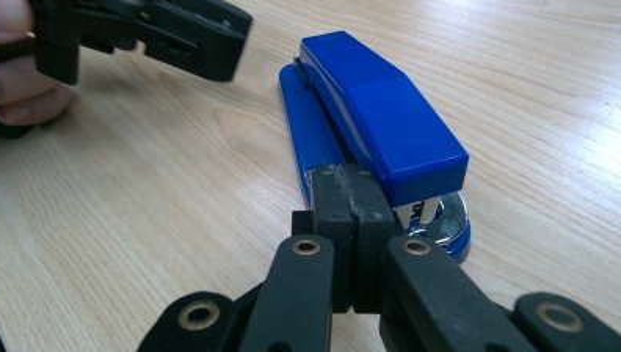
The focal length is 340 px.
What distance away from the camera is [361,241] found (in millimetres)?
76

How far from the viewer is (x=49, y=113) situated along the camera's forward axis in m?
0.189

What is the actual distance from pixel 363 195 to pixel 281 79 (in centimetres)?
12.7

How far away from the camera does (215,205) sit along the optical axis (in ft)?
0.507

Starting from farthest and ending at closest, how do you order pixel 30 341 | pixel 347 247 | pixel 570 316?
pixel 30 341, pixel 347 247, pixel 570 316

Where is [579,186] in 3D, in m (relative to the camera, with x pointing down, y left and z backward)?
(0.004, -0.116, -0.144)

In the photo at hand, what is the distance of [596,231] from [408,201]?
10.0 cm

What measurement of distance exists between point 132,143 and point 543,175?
0.203 m

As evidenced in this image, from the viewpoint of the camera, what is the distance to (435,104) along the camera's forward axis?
18.4 cm

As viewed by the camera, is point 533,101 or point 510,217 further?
point 533,101

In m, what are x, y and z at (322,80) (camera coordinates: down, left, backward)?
(-0.038, -0.005, -0.135)

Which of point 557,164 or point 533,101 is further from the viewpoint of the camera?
point 533,101

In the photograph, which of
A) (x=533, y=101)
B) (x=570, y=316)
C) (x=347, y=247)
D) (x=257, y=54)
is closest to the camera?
(x=570, y=316)

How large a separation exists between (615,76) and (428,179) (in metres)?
0.186

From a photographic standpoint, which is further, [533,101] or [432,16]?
[432,16]

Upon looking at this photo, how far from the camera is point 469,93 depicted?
18.7 cm

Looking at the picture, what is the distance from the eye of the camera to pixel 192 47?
16.1cm

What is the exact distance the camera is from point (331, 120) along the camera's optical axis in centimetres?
14.9

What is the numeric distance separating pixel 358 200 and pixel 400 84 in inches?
1.49

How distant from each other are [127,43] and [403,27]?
0.567 feet

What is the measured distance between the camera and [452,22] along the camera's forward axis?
234 mm

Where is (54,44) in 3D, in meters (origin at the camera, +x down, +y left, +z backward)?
(-0.058, 0.113, -0.149)

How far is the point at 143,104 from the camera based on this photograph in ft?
0.668
